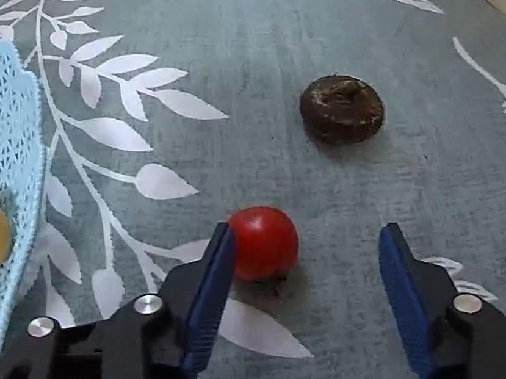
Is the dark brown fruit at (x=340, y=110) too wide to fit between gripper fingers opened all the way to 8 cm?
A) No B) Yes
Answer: A) No
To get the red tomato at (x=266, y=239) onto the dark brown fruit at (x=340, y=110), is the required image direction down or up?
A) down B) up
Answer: B) up
